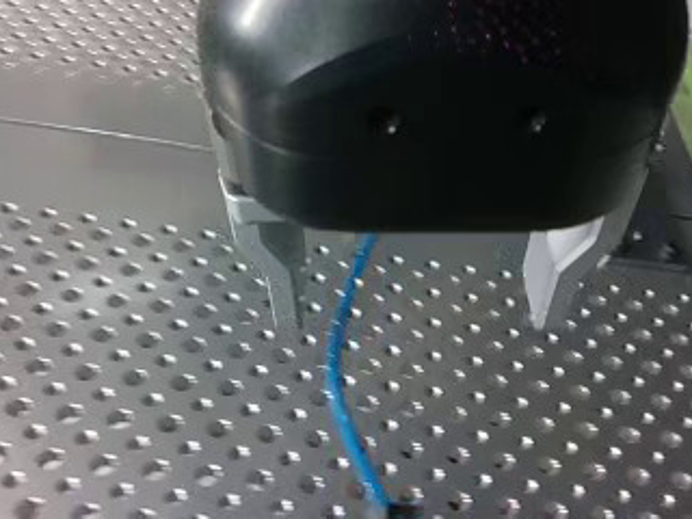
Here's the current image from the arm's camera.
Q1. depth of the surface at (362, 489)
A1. 258 mm

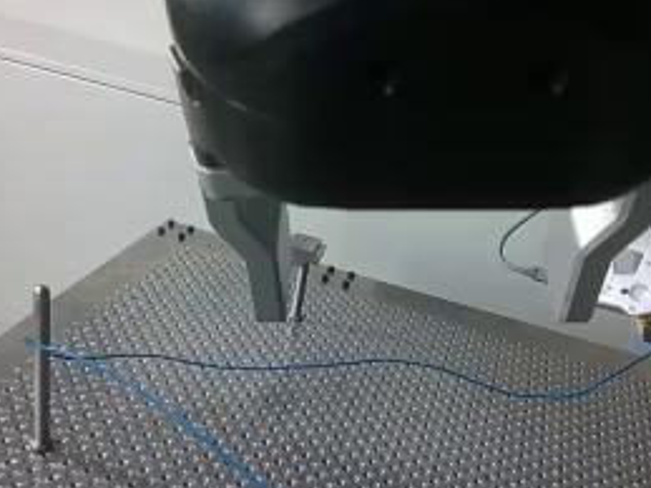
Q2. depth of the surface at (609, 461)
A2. 772 mm

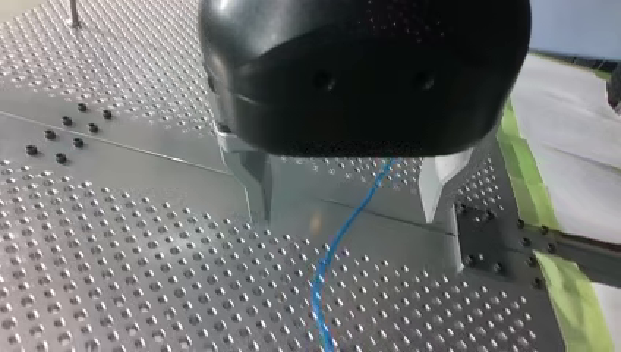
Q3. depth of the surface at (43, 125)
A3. 479 mm

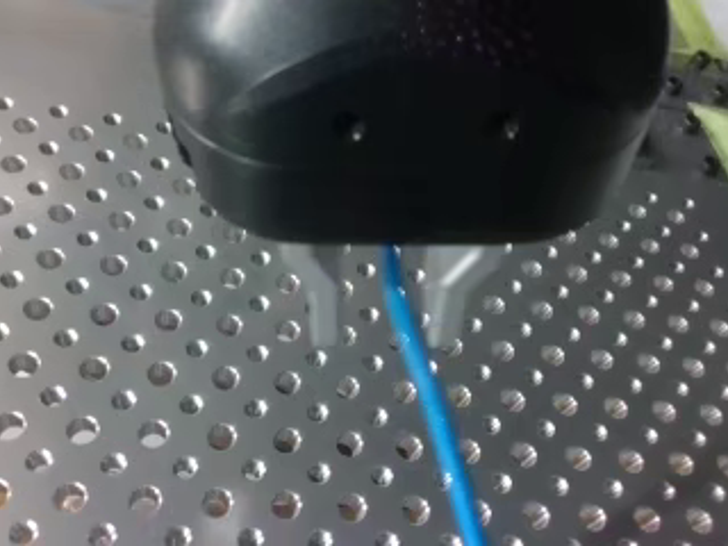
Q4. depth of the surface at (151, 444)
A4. 200 mm

